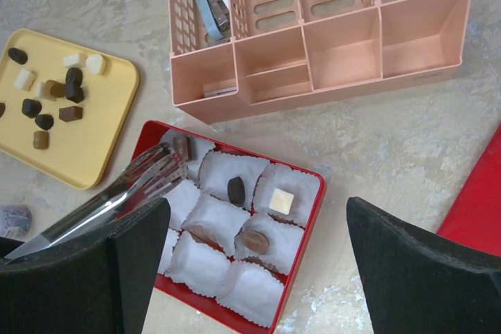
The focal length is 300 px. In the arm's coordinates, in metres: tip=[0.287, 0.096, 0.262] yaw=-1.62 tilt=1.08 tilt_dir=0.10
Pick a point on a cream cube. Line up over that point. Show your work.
Cream cube: at (282, 198)
Spot straight below the gripper: (307, 213)
Error right in the image ≈ -0.036 m
Error up in the image ≈ 0.019 m
Image right, in the arm's axes = (cos(yaw), sin(yaw)) = (cos(-1.62), sin(-1.62)) = (-0.049, -0.999)
Image up, in the arm's axes = (-sin(yaw), cos(yaw)) = (0.999, -0.049)
Move = error right × image right + error up × image up = -0.036 × (-0.049, -0.999) + 0.019 × (0.999, -0.049) = (0.021, 0.035) m
Goal = tip + move = (0.287, 0.096) + (0.021, 0.035) = (0.308, 0.131) m
Distance to move = √(0.021² + 0.035²) = 0.041 m
Lined up before the move (within 0.02 m)? 0.041 ≥ 0.02, so no
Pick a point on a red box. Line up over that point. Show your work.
Red box: at (204, 304)
Spot straight below the gripper: (307, 213)
Error right in the image ≈ -0.135 m
Error up in the image ≈ -0.113 m
Image right, in the arm's axes = (cos(yaw), sin(yaw)) = (cos(-1.62), sin(-1.62)) = (-0.049, -0.999)
Image up, in the arm's axes = (-sin(yaw), cos(yaw)) = (0.999, -0.049)
Move = error right × image right + error up × image up = -0.135 × (-0.049, -0.999) + (-0.113) × (0.999, -0.049) = (-0.106, 0.140) m
Goal = tip + move = (0.287, 0.096) + (-0.106, 0.140) = (0.181, 0.236) m
Distance to move = √((-0.106)² + 0.140²) = 0.176 m
Lined up before the move (within 0.02 m)? 0.176 ≥ 0.02, so no
